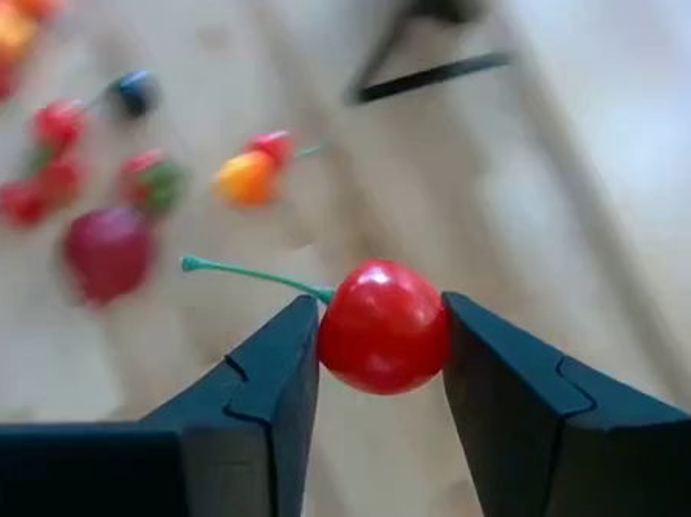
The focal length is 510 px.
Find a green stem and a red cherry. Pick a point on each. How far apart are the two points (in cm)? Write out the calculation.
Green stem: pixel (194, 262), depth ~ 29.9 cm
Red cherry: pixel (59, 119), depth ~ 27.9 cm
Gap in the image plane ~ 10.6 cm
Depth gap = 29.9 - 27.9 = 2.0 cm
Straight-line distance = sqrt(gap in the image plane**2 + depth gap**2) = sqrt(10.6**2 + 2.0**2) = 10.8 cm
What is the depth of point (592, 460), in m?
0.053
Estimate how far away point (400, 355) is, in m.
0.097
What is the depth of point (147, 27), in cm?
32.9
